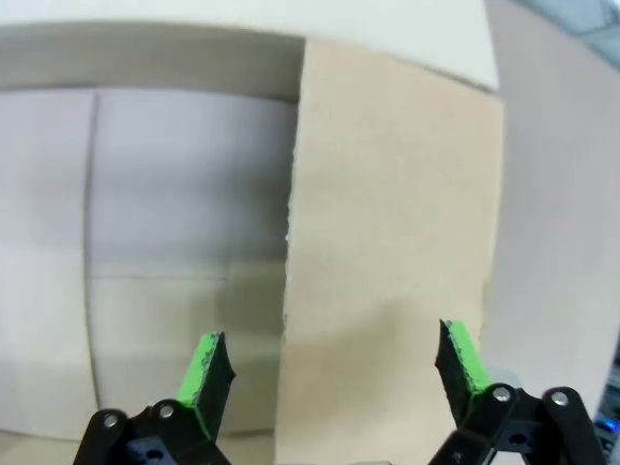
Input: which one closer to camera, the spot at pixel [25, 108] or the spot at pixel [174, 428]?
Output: the spot at pixel [174, 428]
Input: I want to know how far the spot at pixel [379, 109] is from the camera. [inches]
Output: about 6.2 in
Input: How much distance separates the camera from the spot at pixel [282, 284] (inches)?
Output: about 10.4 in
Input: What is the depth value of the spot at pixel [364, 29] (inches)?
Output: about 6.4 in
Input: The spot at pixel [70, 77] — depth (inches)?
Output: about 7.4 in
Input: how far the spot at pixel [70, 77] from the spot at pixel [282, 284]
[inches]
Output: about 7.6 in
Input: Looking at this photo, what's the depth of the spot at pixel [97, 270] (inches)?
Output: about 8.8 in
